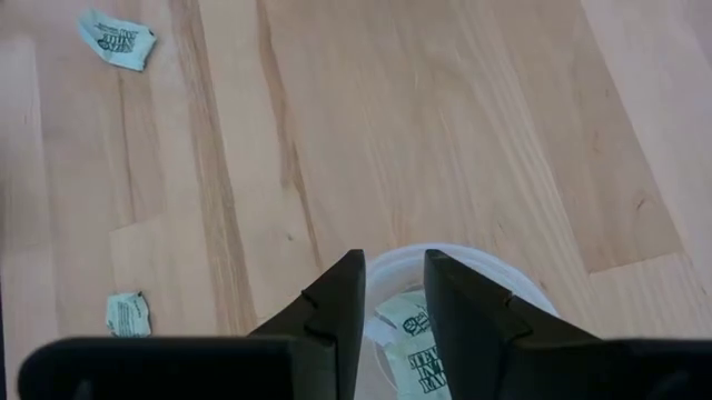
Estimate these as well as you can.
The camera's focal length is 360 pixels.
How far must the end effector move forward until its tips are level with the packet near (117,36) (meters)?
about 0.189 m
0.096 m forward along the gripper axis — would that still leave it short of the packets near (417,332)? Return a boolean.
false
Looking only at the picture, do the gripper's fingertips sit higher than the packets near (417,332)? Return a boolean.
true
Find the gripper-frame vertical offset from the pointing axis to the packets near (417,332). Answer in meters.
down: 0.072 m
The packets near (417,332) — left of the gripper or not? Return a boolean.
false
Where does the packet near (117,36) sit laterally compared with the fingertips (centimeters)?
left: 18.6 cm
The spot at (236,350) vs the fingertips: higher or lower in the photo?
lower
